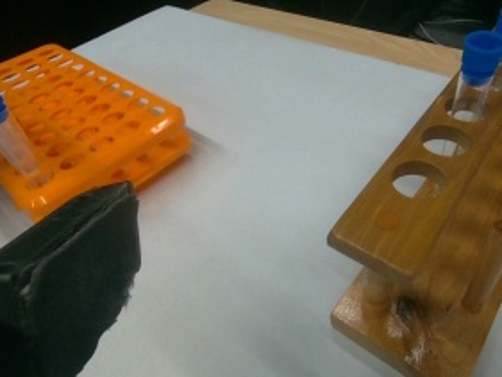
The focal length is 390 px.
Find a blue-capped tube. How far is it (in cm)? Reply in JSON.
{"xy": [483, 54], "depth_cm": 15.9}
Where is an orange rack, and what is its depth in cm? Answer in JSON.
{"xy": [104, 129], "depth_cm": 28.6}
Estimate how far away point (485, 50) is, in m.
0.158
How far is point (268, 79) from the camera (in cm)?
40.7
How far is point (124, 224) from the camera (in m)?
0.078
